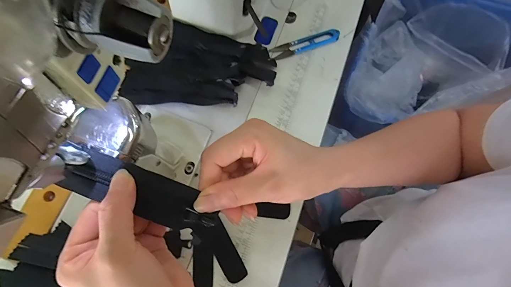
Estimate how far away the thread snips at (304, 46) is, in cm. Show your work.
Opposite edges: (269, 53), (339, 31)
True span ≈ 12.0 cm
Span in pixels = √((339 - 269)² + (53 - 31)²) = 73 px
Focal length ≈ 280 px
Distance from the camera = focal length × true span / span in pixels = 280 × 12.0 / 73 = 46.0 cm
